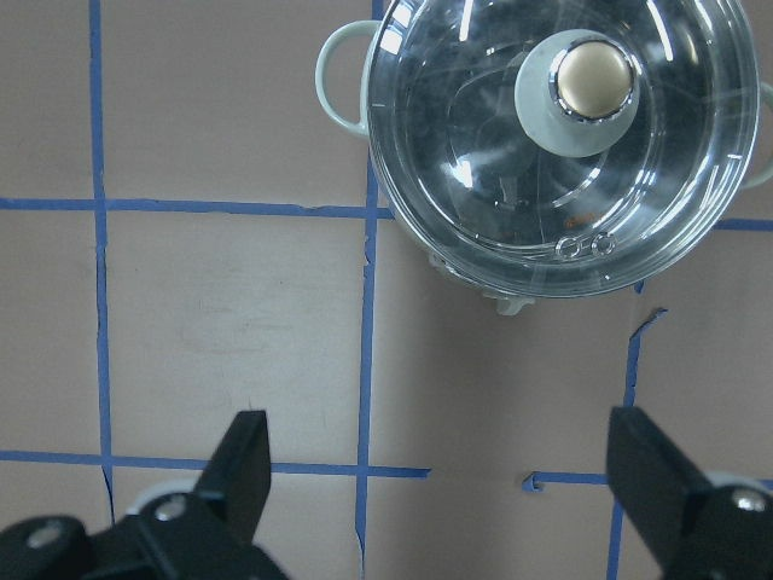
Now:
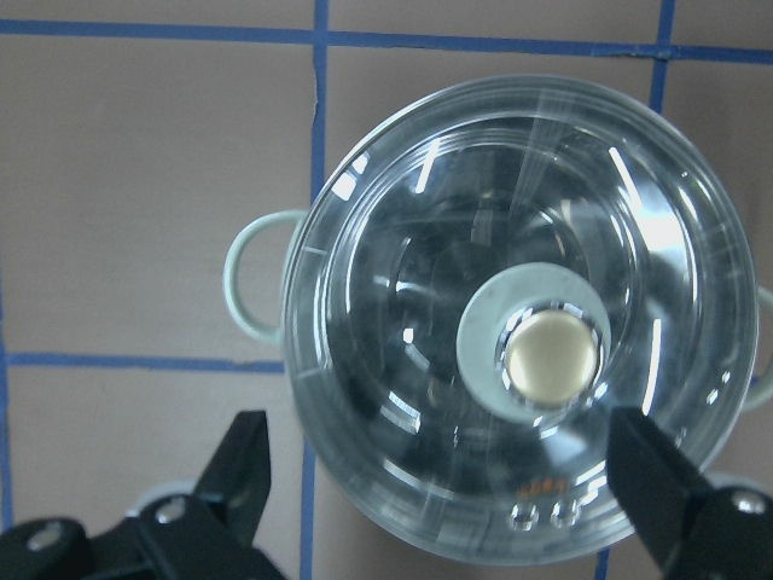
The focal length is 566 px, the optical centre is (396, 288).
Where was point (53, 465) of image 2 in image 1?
[144, 301]
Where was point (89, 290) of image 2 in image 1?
[180, 142]
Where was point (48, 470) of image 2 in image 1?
[140, 306]
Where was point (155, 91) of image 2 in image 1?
out of view
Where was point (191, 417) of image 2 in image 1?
[265, 257]
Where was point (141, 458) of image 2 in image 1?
[221, 295]
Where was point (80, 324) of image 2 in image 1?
[171, 172]
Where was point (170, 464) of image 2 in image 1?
[246, 300]
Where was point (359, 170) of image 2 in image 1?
out of view
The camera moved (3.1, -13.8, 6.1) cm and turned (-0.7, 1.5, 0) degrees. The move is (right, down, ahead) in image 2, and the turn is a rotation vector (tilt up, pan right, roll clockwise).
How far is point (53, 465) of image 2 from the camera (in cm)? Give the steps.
Same point in image 1: (144, 301)
Lens distortion: small
With the camera's turn undone = (144, 301) rotated by (0.7, -1.5, 0) degrees = (126, 294)
Shift in y = 294 - 465 = -171 px
Pixels from centre = 294 - 288 = 6 px
Depth = (focal length × move down - pixels from centre × move ahead) / shift = (566 × (-13.8) - 6 × 6.1) / (-171) = (-7810.8 - 36.6) / (-171) = -7847.4 / (-171) = 45.9 cm
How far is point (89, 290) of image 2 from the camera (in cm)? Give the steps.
Same point in image 1: (180, 142)
Lens distortion: small
With the camera's turn undone = (180, 142) rotated by (0.7, -1.5, 0) degrees = (162, 133)
Shift in y = 133 - 290 = -157 px
Pixels from centre = 133 - 288 = -155 px
Depth = (focal length × move down - pixels from centre × move ahead) / shift = (566 × (-13.8) - (-155) × 6.1) / (-157) = (-7810.8 - (-945.5)) / (-157) = -6865.3 / (-157) = 43.7 cm
